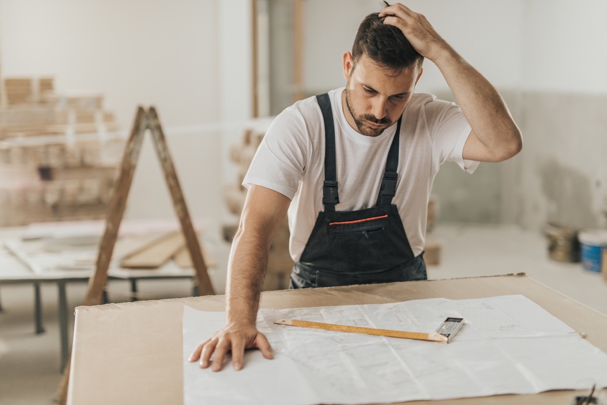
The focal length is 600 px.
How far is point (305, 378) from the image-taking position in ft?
3.92

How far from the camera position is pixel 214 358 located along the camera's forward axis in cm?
126

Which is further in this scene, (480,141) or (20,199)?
(20,199)

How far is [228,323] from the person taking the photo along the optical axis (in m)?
1.39

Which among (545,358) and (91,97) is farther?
(91,97)

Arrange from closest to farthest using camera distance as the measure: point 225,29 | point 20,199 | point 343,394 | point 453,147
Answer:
point 343,394 → point 453,147 → point 20,199 → point 225,29

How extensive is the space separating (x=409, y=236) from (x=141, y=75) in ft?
16.0

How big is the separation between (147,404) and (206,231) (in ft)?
17.4

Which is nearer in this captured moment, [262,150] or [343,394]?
[343,394]

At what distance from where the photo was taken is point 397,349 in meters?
1.33

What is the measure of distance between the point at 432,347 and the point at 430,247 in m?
3.52

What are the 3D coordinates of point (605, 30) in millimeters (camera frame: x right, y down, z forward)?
(2467, -1406, 4878)

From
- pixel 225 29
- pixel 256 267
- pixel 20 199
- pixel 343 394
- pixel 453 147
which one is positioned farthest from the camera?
pixel 225 29

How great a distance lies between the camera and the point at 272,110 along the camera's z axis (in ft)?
22.3

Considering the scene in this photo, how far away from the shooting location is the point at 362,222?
6.46 ft

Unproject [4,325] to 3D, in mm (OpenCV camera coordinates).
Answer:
(-1997, 825, 3992)

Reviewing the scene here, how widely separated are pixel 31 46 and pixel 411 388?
579 centimetres

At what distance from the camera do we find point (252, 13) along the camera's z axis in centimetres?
637

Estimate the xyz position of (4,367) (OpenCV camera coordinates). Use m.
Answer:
(-1.69, 0.93, 3.38)

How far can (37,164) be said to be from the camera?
210 inches

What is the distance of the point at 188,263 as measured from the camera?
3.45m

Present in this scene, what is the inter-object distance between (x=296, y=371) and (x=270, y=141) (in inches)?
33.5

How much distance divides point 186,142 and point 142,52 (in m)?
1.05
